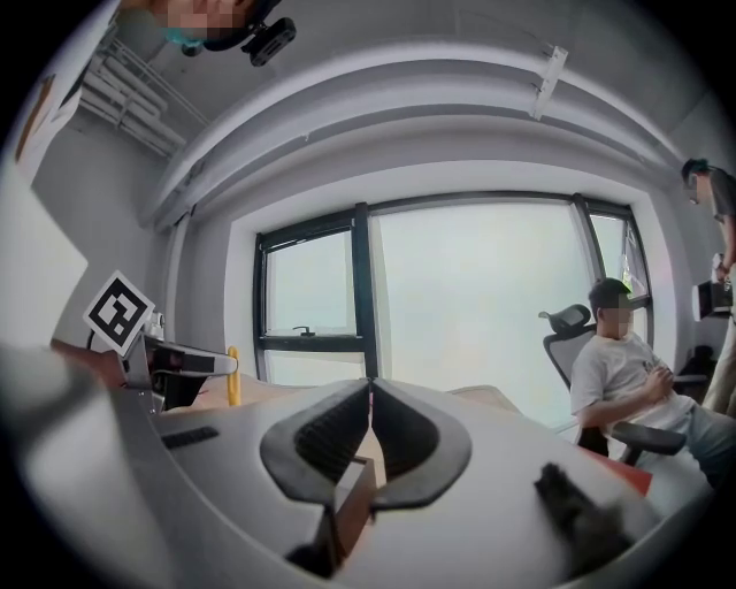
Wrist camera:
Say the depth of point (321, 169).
899 mm
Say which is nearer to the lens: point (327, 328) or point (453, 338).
Point (453, 338)
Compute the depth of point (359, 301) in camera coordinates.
1023 mm
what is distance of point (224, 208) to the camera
1118 mm
